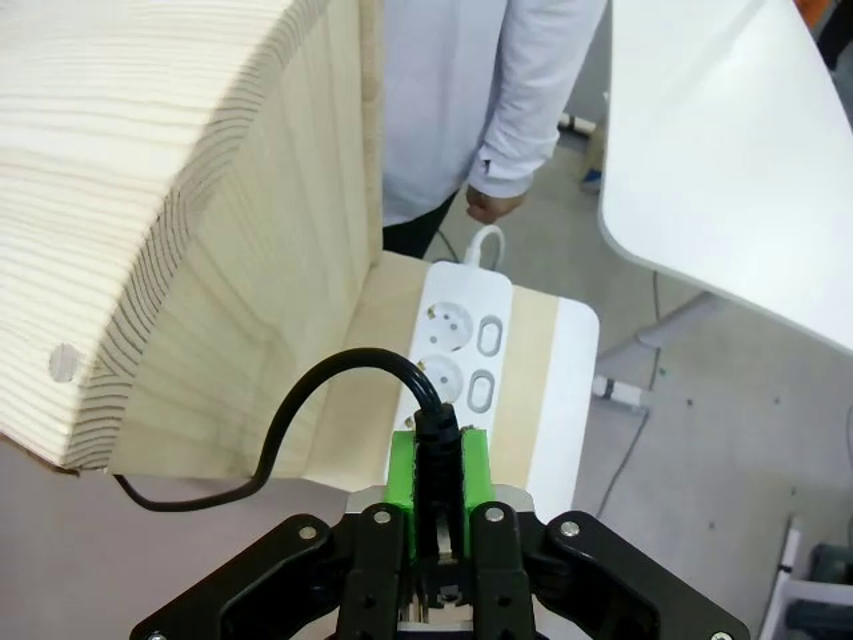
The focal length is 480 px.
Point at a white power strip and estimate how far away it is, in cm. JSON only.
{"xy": [457, 347], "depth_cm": 34.6}
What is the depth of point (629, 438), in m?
1.322
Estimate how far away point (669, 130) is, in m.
0.567
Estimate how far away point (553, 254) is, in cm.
150.1
